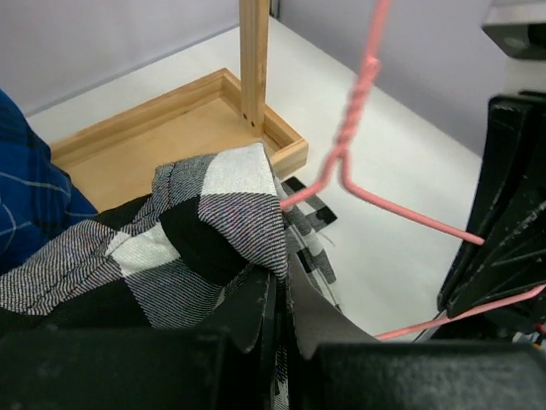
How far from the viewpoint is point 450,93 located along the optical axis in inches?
27.96

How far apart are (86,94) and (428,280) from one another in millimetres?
688

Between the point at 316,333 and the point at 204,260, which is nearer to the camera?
the point at 316,333

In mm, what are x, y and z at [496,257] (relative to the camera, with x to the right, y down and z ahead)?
(123, 29, 210)

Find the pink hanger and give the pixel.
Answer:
(351, 124)

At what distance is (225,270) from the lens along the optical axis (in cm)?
14.3

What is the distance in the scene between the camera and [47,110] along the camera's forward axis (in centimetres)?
71.3

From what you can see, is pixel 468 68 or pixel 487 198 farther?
pixel 468 68

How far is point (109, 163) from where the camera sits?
2.083 ft

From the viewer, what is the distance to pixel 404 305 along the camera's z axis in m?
0.517

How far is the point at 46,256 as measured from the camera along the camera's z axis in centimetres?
14.8

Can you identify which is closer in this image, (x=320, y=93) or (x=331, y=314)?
(x=331, y=314)

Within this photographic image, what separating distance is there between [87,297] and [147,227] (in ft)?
0.109

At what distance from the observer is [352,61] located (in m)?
0.849

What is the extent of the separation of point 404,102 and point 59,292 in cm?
77.9

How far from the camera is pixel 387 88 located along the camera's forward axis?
31.86 inches

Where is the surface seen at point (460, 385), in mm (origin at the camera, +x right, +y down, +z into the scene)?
(15, 15, 30)

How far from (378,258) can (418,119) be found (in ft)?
1.054
